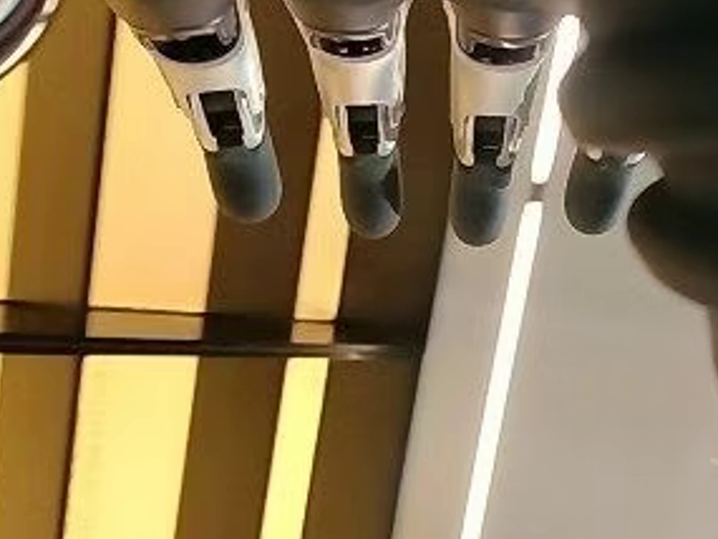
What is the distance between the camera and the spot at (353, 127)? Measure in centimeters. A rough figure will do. 17cm
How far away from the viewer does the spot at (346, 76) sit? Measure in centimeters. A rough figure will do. 16cm
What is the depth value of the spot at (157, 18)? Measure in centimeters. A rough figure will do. 12cm
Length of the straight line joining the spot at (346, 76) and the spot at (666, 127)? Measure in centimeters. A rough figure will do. 11cm
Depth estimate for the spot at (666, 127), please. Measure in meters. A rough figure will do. 0.06m
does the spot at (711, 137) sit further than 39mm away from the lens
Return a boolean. true
